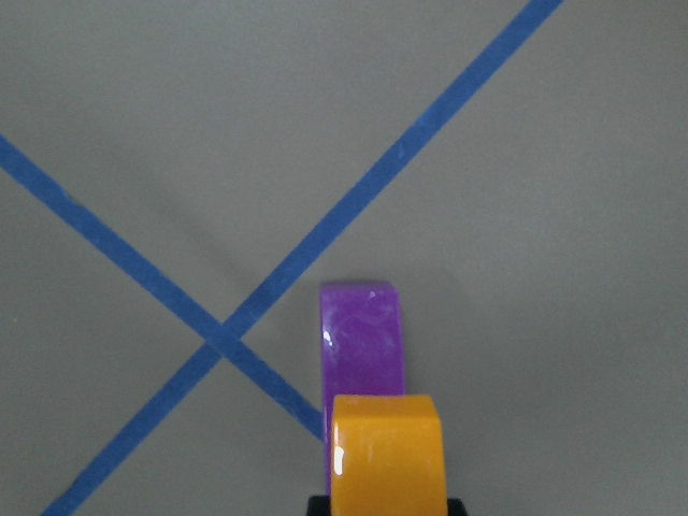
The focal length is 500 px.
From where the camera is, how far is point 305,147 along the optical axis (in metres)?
0.20

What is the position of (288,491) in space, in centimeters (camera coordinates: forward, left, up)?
(22.0, 2.5, -10.4)

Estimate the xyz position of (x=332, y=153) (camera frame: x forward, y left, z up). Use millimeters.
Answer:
(203, 5, 42)

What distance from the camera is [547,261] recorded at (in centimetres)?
21.4

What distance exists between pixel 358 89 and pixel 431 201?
0.06m

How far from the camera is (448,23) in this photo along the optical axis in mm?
200

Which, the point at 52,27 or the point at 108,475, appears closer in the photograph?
the point at 52,27

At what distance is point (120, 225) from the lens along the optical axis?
0.20 m

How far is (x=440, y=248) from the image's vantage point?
21.0cm

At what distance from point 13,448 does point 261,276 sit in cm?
13.0

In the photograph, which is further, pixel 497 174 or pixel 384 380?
pixel 497 174

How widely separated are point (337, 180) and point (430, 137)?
4.2 centimetres

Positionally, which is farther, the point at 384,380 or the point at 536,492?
the point at 536,492

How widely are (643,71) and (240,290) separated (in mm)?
191

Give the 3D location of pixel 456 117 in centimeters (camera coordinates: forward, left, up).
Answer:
(20.4, -4.6, 5.7)

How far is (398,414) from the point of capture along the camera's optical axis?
5.61 inches

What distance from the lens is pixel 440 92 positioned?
0.20 metres

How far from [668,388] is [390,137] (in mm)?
168

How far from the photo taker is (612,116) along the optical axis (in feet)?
0.68

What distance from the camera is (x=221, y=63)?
0.20 m

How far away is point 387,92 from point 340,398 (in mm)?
122
